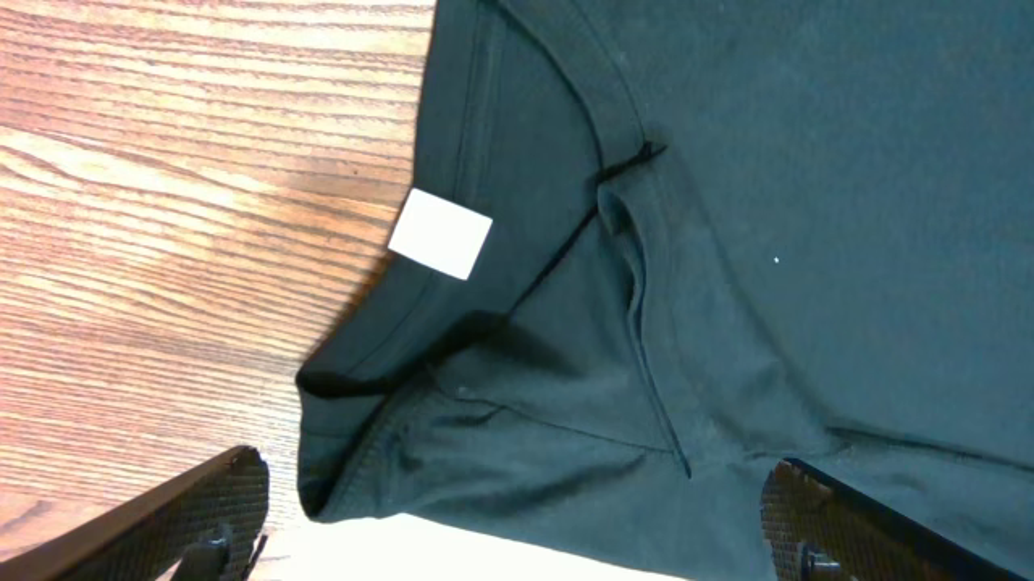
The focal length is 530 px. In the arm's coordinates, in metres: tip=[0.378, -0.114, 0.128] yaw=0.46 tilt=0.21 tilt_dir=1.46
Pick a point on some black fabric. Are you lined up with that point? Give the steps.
Black fabric: at (740, 304)
Going straight down, the gripper lands at: (481, 282)
Error right in the image ≈ 0.117 m
Error up in the image ≈ -0.011 m
Image right, in the arm's axes = (cos(yaw), sin(yaw)) = (cos(0.46), sin(0.46)) = (0.896, 0.444)
Image up, in the arm's axes = (-sin(yaw), cos(yaw)) = (-0.444, 0.896)
Move = error right × image right + error up × image up = 0.117 × (0.896, 0.444) + (-0.011) × (-0.444, 0.896) = (0.110, 0.042) m
Goal = tip + move = (0.378, -0.114) + (0.110, 0.042) = (0.488, -0.072) m
Distance to move = √(0.110² + 0.042²) = 0.118 m
Lined up (within 0.02 m)? 0.118 ≥ 0.02, so no
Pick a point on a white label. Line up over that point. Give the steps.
White label: at (440, 233)
Going straight down, the gripper lands at: (481, 282)
Error right in the image ≈ -0.016 m
Error up in the image ≈ 0.021 m
Image right, in the arm's axes = (cos(yaw), sin(yaw)) = (cos(0.46), sin(0.46)) = (0.896, 0.444)
Image up, in the arm's axes = (-sin(yaw), cos(yaw)) = (-0.444, 0.896)
Move = error right × image right + error up × image up = -0.016 × (0.896, 0.444) + 0.021 × (-0.444, 0.896) = (-0.024, 0.012) m
Goal = tip + move = (0.378, -0.114) + (-0.024, 0.012) = (0.354, -0.102) m
Distance to move = √((-0.024)² + 0.012²) = 0.027 m
Lined up to begin with (within 0.02 m)? 0.027 ≥ 0.02, so no
